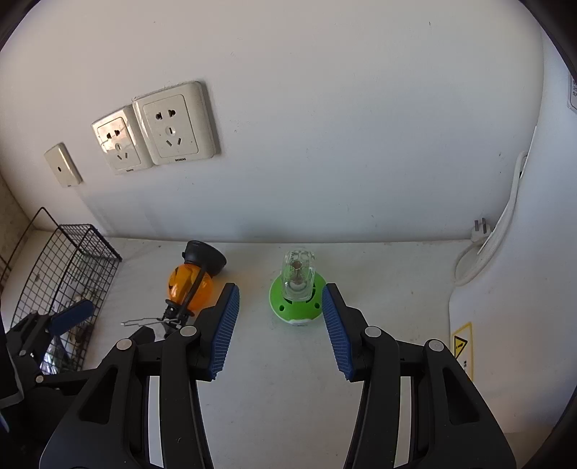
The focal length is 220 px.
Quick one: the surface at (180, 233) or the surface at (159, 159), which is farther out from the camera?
the surface at (180, 233)
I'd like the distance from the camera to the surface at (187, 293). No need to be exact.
about 9 inches
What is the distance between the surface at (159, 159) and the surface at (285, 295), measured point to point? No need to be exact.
about 8 inches
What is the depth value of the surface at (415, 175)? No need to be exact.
about 8 inches
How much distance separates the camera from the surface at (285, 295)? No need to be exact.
about 8 inches
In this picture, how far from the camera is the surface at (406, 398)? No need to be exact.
about 6 inches
